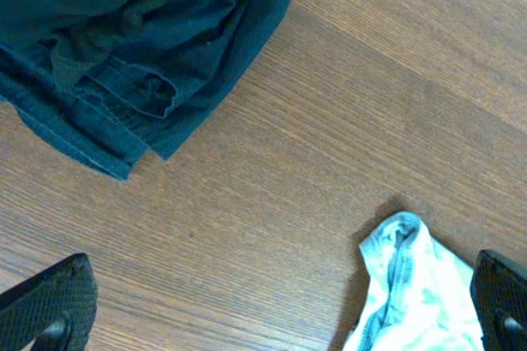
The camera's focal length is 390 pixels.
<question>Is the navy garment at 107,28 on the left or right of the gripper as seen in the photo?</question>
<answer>left</answer>
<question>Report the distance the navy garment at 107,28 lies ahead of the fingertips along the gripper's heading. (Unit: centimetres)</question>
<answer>18.4 centimetres</answer>
